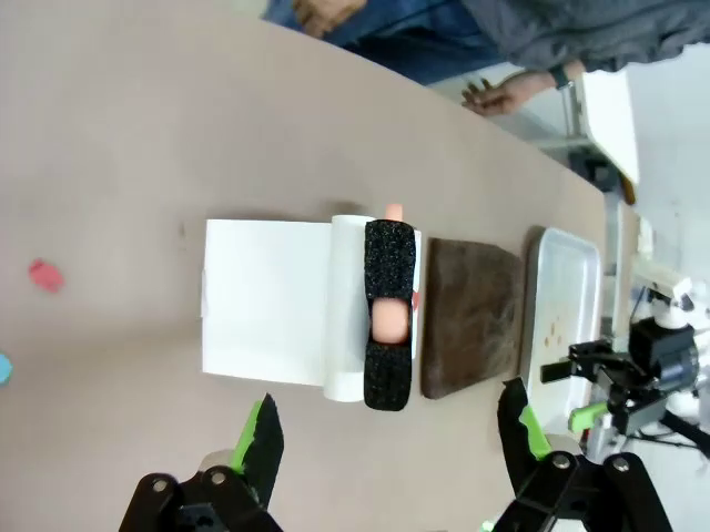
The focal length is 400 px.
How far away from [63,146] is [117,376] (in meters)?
0.146

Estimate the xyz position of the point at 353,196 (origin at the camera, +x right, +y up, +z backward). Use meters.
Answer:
(-0.001, 0.063, -0.331)

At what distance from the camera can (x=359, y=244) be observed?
221mm

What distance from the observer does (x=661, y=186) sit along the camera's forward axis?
242.6cm

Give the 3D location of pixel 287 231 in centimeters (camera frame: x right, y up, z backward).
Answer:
(-4.1, 2.5, -24.4)

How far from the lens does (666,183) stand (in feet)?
7.865

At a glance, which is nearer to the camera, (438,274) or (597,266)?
(438,274)

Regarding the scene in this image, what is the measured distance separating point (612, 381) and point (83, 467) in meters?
0.461

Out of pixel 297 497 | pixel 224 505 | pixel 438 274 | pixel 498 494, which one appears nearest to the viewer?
pixel 224 505

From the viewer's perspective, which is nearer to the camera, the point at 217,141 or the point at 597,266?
the point at 217,141

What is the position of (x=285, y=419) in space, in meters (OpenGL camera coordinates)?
(-0.054, -0.115, -0.297)

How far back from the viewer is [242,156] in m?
0.266

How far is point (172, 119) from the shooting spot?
233mm

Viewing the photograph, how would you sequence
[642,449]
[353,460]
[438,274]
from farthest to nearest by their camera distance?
[642,449] > [438,274] > [353,460]

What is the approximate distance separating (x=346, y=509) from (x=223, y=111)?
1.181 feet

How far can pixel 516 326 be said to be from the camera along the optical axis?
51.9 cm

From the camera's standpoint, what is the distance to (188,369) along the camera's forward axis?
24.7 centimetres

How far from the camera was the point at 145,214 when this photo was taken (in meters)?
0.226

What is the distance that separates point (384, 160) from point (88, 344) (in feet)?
0.915

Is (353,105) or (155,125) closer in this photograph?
(155,125)

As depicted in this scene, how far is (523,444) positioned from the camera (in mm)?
99

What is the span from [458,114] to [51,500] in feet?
1.698

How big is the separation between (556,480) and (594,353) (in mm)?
391
